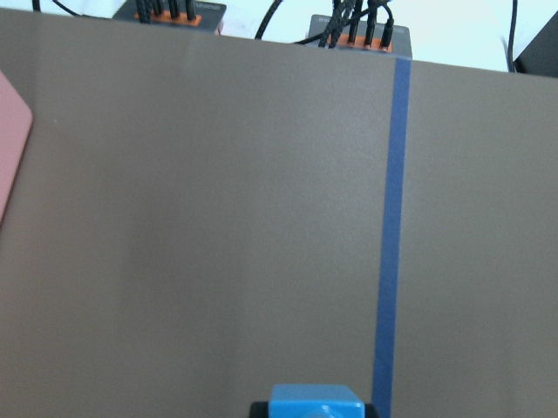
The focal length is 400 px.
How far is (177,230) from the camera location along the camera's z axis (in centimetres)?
22.5

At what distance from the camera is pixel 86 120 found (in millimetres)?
245

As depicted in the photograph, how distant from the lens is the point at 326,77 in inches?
10.23

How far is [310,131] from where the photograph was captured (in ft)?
0.810

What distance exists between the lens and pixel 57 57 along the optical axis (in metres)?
0.259

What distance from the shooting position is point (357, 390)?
20.2 cm

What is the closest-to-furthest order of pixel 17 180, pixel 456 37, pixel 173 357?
pixel 173 357 < pixel 17 180 < pixel 456 37

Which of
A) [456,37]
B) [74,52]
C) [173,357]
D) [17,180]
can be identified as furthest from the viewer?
[456,37]

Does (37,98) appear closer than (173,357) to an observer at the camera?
No

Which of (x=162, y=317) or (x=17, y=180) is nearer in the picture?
(x=162, y=317)

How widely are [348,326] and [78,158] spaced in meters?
0.181

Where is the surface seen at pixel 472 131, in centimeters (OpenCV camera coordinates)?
(11.9, -4.7, 25.0)

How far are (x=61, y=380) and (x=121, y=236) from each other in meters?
0.077

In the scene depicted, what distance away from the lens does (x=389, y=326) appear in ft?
0.695

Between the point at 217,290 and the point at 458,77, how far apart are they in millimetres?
203

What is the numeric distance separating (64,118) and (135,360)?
5.90 inches

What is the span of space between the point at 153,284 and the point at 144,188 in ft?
0.183

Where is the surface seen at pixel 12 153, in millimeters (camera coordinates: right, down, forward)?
(-146, -30, 220)

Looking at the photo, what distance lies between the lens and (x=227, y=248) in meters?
0.223

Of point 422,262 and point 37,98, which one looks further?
point 37,98

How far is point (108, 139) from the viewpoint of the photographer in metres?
0.242

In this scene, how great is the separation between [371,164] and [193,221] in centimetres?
11.0

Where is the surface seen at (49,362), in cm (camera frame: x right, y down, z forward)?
(-11.6, 7.8, 20.2)
